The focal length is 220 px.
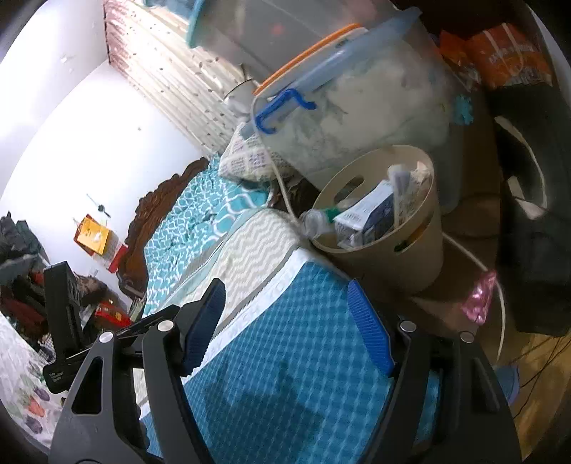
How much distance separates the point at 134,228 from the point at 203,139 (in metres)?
1.259

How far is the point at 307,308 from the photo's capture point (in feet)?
0.731

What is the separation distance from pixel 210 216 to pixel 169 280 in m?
0.448

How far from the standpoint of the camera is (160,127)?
82.97 inches

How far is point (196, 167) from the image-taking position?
234.0 cm

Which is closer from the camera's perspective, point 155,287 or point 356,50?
point 356,50

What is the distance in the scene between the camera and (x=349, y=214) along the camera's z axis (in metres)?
0.264

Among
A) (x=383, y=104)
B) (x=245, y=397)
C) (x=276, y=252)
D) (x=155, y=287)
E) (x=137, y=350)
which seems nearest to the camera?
(x=137, y=350)

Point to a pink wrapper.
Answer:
[478,300]

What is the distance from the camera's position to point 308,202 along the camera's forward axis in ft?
2.204

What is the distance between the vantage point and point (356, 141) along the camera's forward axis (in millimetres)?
361

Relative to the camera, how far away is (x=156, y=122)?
207.4 cm

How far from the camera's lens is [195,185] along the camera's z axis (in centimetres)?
215.2

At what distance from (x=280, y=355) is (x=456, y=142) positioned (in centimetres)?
50.3

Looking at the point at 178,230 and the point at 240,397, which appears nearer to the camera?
the point at 240,397

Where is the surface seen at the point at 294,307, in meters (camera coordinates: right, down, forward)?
(0.010, 0.090, 0.241)

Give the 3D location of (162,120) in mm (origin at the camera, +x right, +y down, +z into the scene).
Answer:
(-1475, -1295, 2110)

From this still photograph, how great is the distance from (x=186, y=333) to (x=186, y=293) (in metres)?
0.620
